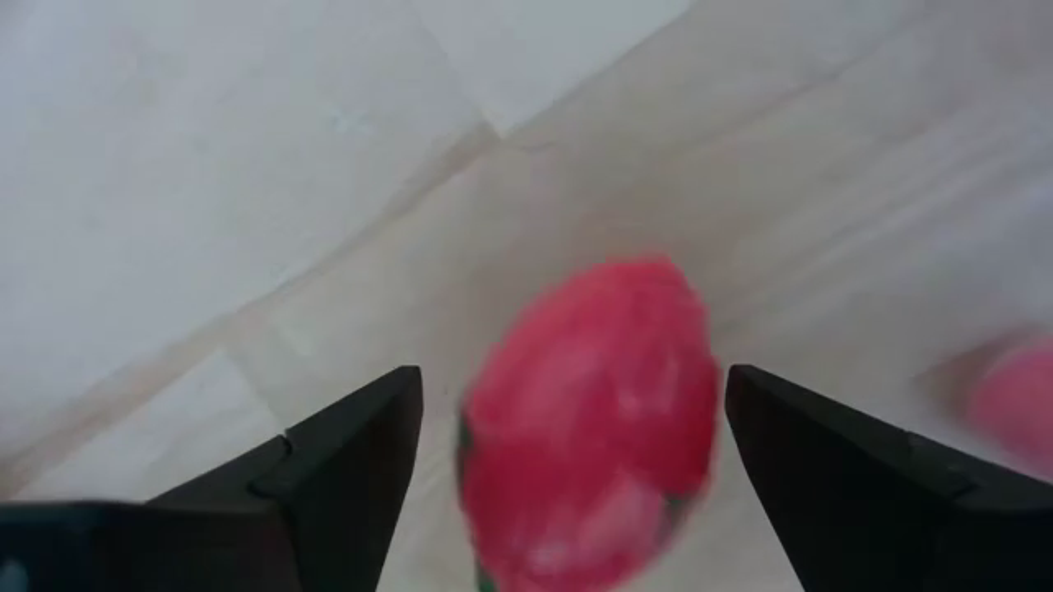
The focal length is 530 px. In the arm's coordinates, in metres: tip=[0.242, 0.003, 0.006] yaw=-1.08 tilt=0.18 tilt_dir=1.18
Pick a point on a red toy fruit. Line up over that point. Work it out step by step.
Red toy fruit: at (589, 410)
Going straight down, the gripper lands at: (580, 393)
Offset right in the picture ≈ 0.002 m
Offset up in the picture ≈ 0.004 m
Picture right, in the arm's axes = (cos(yaw), sin(yaw)) = (cos(-1.08), sin(-1.08)) = (0.471, -0.882)
Picture up, in the arm's axes = (-sin(yaw), cos(yaw)) = (0.882, 0.471)
Move = offset right · picture right + offset up · picture up = 0.002 · (0.471, -0.882) + 0.004 · (0.882, 0.471) = (0.004, 0.000) m
Goal = tip + move = (0.242, 0.003) + (0.004, 0.000) = (0.246, 0.003) m
Length of the move = √(0.004² + 0.000²) = 0.004 m
Lined up already (within 0.02 m)? 0.004 < 0.02, so yes
